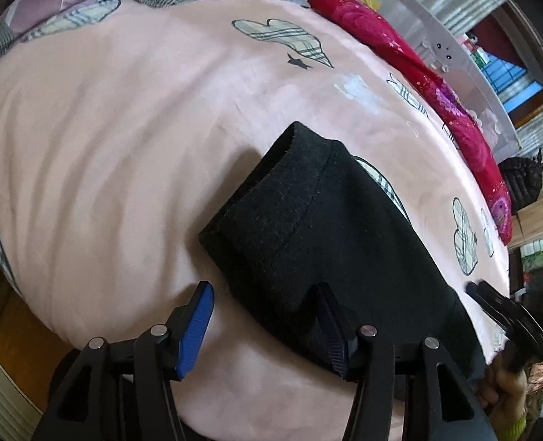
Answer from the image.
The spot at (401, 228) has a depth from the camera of 16.1 cm.
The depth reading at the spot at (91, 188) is 11.0 cm.
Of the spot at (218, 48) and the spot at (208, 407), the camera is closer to the spot at (208, 407).
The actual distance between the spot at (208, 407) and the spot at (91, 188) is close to 16.3 cm.
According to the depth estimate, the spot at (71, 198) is 10.3 cm from the camera.
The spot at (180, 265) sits 12.4 cm from the camera.
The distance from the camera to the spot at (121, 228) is 11.4 cm.
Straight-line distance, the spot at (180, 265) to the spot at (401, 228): 16.4 cm.
